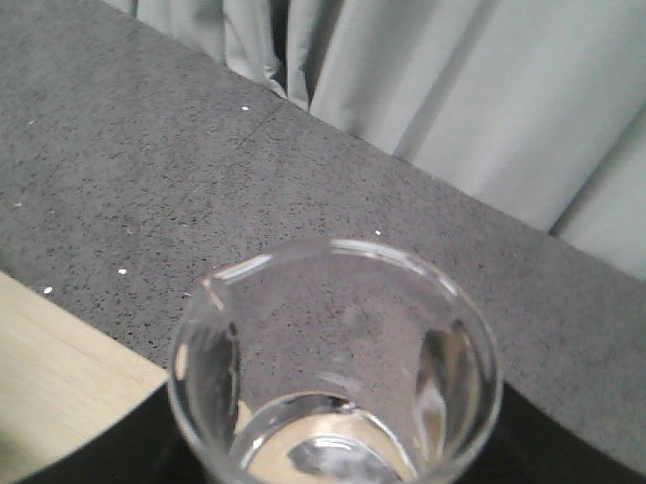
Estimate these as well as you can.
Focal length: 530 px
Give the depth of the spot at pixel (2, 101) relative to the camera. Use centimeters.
It's about 48 centimeters away.
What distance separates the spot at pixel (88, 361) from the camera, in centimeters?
Somewhere near 34 centimeters.
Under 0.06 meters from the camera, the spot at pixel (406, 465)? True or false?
false
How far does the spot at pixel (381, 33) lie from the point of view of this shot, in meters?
Roughly 0.49 meters.
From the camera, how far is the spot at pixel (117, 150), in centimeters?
Looks like 48 centimeters.
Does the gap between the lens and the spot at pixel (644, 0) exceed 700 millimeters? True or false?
false
